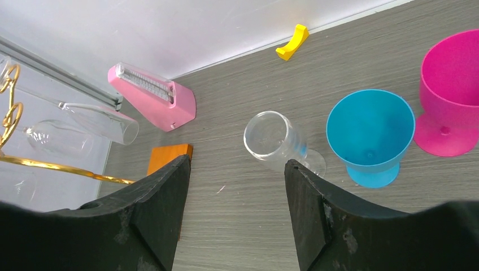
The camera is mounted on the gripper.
**Question:** If the robot picked up the blue cup and carried it over to the small yellow curved block near (284, 51), would it move up or down in the image? Format: JSON
**Answer:** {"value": "up"}

**Question:** In the picture, is the small yellow curved block near (284, 51) further left or further right than the pink wedge-shaped box near (160, 98)? Format: JSON
**Answer:** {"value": "right"}

**Question:** With the gripper fingers opening to 20 cm, is the pink wedge-shaped box near (160, 98) narrow enough to fit between them? Format: JSON
**Answer:** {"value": true}

**Question:** Left or right: in which direction does the blue cup need to move to be horizontally centred, with the camera kept still? Format: JSON
**Answer:** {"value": "left"}

**Question:** The small yellow curved block near (284, 51) is the goal; which way does the blue cup move relative to the camera: farther or closer? Format: JSON
**Answer:** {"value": "farther"}

